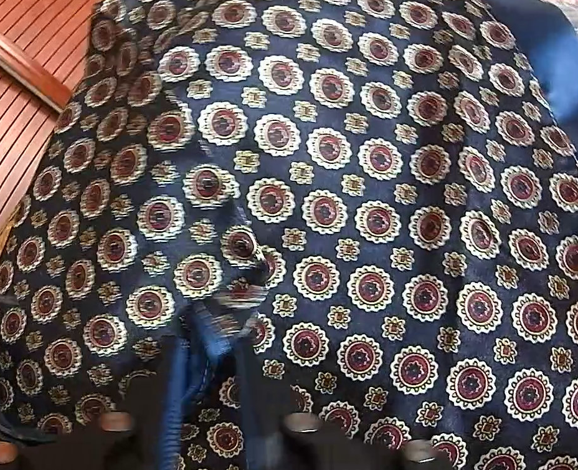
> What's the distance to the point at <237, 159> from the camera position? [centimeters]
Estimated at 13.6 centimeters.
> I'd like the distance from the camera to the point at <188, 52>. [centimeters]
Around 14.0 centimeters.
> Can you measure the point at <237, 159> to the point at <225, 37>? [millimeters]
It comes to 53 millimeters.
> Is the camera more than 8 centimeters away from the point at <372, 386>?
yes
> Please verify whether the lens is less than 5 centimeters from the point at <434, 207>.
no
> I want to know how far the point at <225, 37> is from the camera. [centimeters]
14.0 centimeters or so.
